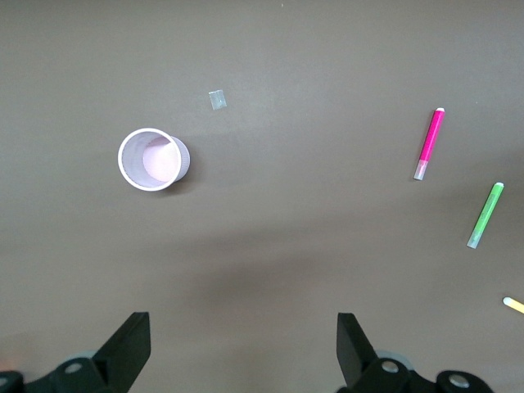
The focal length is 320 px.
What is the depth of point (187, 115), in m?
0.54
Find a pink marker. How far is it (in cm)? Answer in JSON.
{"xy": [430, 143], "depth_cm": 56.1}
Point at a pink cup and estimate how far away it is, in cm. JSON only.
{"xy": [153, 159], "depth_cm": 53.7}
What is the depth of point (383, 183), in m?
0.58
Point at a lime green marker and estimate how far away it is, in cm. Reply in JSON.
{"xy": [485, 214], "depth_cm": 59.0}
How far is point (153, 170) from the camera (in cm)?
54.0
